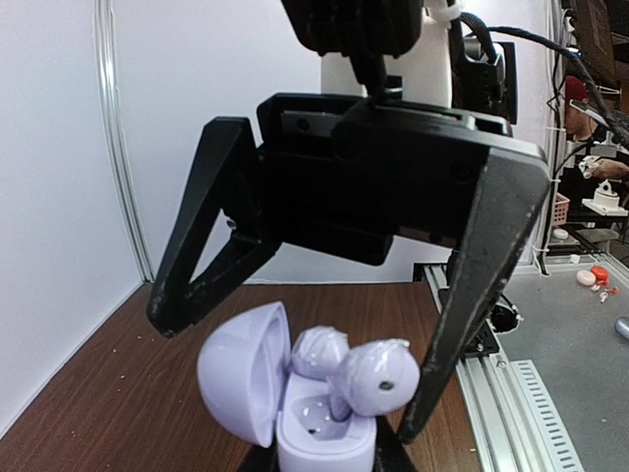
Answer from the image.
viewer distance to the lilac charging case at x=324, y=438: 0.063 m
viewer distance to the spot at x=521, y=245: 0.073 m
viewer distance to the spot at x=171, y=205: 0.752 m
viewer distance to the spot at x=328, y=246: 0.147 m
viewer distance to the spot at x=579, y=138: 0.573 m
viewer distance to the spot at x=413, y=110: 0.104 m
camera-to-spot at x=194, y=148 distance: 0.693 m
